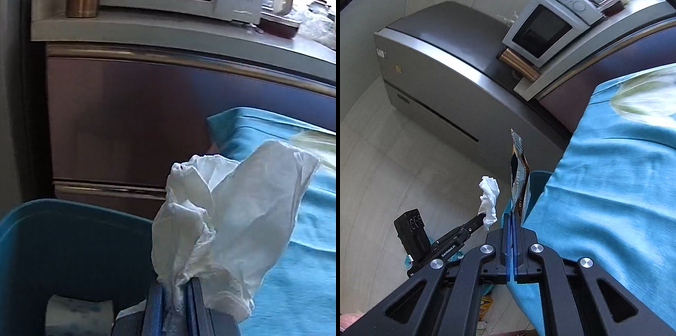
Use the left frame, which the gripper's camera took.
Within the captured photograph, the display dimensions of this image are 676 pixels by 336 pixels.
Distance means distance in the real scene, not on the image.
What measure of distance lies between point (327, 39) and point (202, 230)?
1.134 metres

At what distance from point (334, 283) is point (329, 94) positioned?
53.9cm

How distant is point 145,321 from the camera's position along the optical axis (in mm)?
89

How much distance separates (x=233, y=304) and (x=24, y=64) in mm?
592

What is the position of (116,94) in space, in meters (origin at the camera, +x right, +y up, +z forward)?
(-0.101, 0.148, 0.619)

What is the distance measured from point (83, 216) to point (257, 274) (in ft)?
0.747

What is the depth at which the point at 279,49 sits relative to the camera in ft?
1.899

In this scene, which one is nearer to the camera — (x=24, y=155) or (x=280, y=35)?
(x=24, y=155)

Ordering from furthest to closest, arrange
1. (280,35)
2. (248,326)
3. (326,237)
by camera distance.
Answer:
(280,35) > (326,237) > (248,326)

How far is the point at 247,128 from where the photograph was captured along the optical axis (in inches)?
15.85

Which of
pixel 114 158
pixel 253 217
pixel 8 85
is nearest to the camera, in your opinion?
pixel 253 217

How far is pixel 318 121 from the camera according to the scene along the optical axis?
0.663 metres

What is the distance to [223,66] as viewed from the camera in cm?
59.6

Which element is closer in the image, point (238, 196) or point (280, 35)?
point (238, 196)

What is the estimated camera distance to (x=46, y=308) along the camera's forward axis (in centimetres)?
34.2

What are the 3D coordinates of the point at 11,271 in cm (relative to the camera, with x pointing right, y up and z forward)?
(-16.4, -10.4, 29.5)

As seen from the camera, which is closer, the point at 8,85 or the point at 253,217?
the point at 253,217

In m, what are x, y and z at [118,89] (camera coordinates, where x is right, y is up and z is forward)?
(-0.097, 0.154, 0.615)

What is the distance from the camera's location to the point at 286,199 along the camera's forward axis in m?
0.130

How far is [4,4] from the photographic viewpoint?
425 mm

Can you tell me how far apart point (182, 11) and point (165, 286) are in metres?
0.719

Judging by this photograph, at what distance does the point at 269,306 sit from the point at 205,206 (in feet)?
0.329

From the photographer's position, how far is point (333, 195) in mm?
304
